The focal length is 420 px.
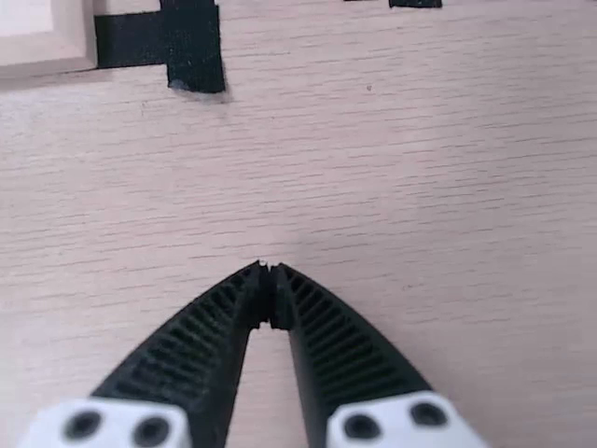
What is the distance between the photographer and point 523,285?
140 millimetres

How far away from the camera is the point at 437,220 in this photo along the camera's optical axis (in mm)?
141

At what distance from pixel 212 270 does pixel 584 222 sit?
0.125 metres

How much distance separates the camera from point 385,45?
14.4cm

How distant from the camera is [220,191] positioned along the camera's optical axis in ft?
0.464

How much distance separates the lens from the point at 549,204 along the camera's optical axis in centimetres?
14.2

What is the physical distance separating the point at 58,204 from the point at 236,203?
0.193 ft

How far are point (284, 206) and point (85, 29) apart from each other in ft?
0.289

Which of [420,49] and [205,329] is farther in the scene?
[420,49]

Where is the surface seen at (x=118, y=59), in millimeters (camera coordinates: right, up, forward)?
(-59, 54, 143)

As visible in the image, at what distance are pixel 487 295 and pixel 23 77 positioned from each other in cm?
17.0

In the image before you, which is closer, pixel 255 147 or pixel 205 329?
pixel 205 329

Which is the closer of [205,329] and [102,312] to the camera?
[205,329]

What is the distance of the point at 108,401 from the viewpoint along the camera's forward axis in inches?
3.12

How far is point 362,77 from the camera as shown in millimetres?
143

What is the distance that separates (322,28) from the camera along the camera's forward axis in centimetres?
14.4

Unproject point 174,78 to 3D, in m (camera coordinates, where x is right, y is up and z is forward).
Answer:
(-0.040, 0.047, 0.143)

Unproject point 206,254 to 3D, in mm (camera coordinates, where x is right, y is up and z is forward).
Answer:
(-29, -12, 140)

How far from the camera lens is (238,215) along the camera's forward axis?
0.141 m

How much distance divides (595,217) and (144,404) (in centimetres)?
14.8

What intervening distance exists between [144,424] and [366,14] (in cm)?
13.6
